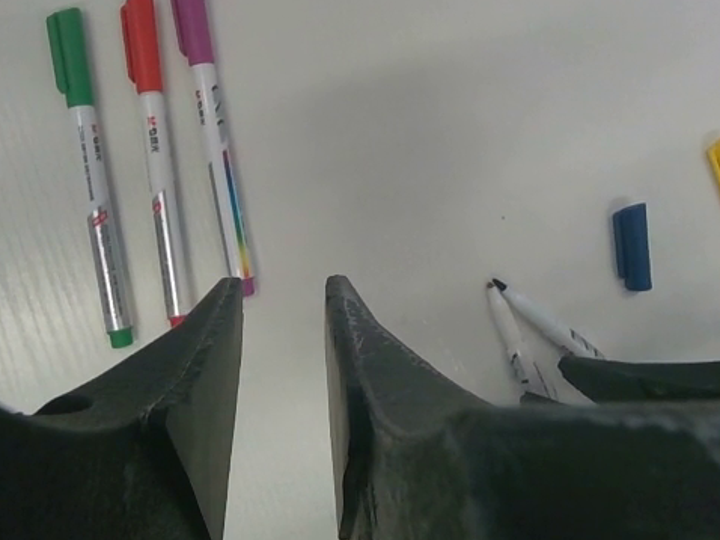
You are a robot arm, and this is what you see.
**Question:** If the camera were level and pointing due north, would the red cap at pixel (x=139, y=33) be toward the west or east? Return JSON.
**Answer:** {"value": "west"}

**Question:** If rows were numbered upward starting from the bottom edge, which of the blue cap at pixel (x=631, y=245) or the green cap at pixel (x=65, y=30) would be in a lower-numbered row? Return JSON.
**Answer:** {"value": "the blue cap"}

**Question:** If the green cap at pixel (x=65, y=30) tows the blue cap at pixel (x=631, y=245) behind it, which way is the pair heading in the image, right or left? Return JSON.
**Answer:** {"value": "left"}

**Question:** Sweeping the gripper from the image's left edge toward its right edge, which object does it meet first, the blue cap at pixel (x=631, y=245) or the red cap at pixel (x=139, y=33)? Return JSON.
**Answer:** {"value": "the red cap"}

